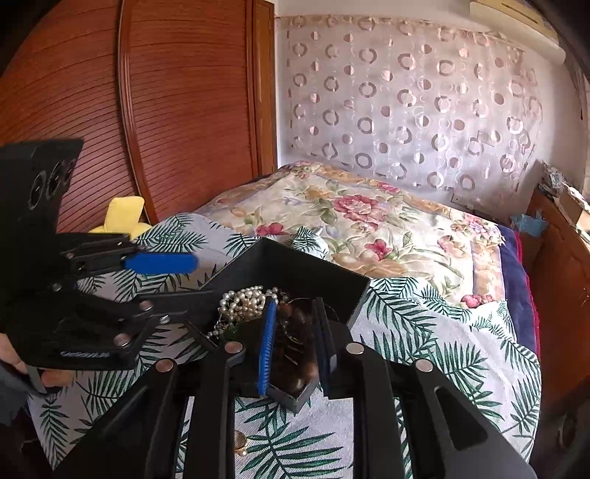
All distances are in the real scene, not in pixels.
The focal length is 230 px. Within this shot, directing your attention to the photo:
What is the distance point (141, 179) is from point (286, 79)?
1.744 metres

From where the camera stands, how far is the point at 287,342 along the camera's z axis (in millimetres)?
195

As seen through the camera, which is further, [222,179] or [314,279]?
[222,179]

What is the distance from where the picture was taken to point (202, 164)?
974mm

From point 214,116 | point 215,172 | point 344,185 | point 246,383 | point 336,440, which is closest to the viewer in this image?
point 246,383

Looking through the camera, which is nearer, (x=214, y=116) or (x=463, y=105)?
(x=214, y=116)

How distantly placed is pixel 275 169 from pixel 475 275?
2.063 meters

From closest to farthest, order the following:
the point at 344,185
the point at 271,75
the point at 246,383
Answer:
the point at 246,383 < the point at 344,185 < the point at 271,75

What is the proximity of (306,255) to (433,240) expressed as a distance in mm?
814

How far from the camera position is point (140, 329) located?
88 millimetres

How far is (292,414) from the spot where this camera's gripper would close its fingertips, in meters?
0.105

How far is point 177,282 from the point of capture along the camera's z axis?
0.276m

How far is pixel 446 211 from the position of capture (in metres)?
0.990

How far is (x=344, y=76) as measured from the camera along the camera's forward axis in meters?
1.463

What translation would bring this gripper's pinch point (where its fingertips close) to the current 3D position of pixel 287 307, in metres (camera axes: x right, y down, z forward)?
(-0.008, 0.021, 0.086)

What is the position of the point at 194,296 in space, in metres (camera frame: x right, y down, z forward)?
(-0.063, 0.030, 0.131)

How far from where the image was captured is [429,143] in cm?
143.1

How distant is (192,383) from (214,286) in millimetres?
154

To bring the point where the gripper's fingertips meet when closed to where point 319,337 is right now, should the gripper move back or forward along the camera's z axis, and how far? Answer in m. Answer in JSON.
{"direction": "back", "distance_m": 0.043}

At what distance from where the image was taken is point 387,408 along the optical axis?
48mm

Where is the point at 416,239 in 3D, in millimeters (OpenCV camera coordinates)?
(489, -36, 815)

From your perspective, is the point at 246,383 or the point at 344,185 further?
the point at 344,185

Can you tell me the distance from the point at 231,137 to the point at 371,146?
1.231 metres

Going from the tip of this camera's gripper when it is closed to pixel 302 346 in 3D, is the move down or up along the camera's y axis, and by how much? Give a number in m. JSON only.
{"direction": "down", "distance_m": 0.050}

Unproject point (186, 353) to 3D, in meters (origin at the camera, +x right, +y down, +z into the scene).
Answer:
(-0.111, 0.108, 0.197)

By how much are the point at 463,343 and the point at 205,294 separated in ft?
0.869

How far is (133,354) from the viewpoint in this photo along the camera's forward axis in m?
0.074
